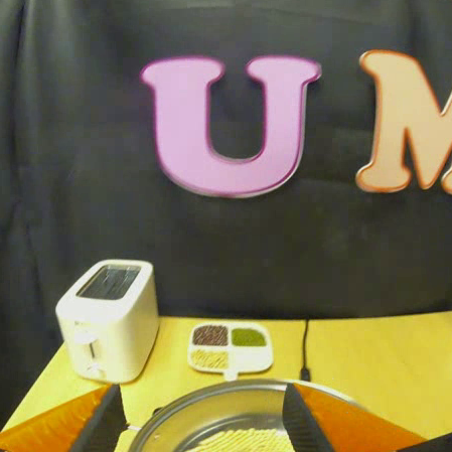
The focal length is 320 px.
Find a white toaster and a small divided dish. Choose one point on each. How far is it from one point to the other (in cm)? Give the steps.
White toaster: at (107, 309), depth: about 44.9 cm
Small divided dish: at (232, 351), depth: about 55.1 cm
Gap across the image: about 22.1 cm
Depth gap = 55.1 - 44.9 = 10.2 cm
Total distance = sqrt(gap across the image^2 + depth gap^2) = sqrt(22.1^2 + 10.2^2) = 24.3 cm
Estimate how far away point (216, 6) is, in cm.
42.3
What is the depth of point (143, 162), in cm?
55.2
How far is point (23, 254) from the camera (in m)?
0.63
